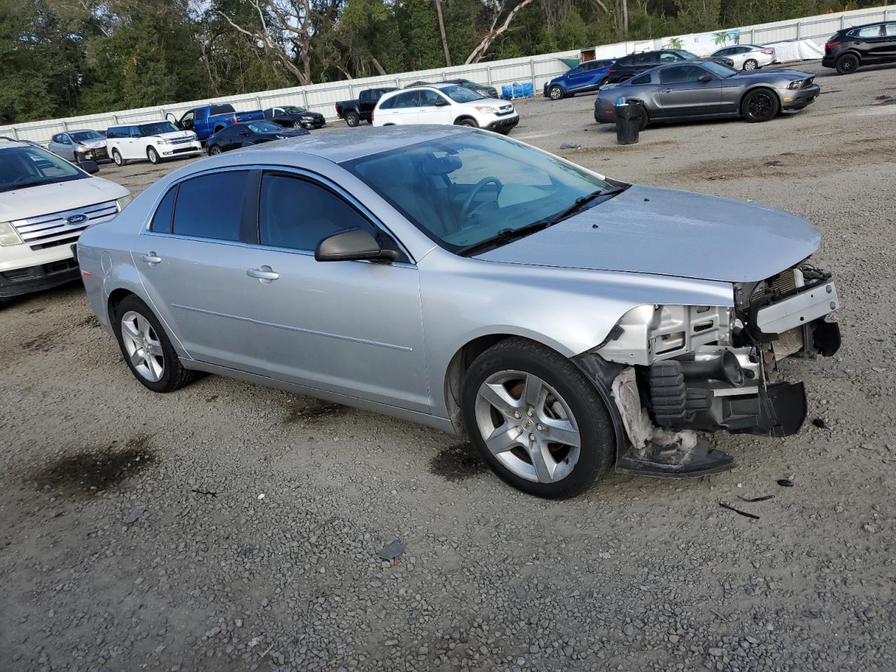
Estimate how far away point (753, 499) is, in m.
3.316
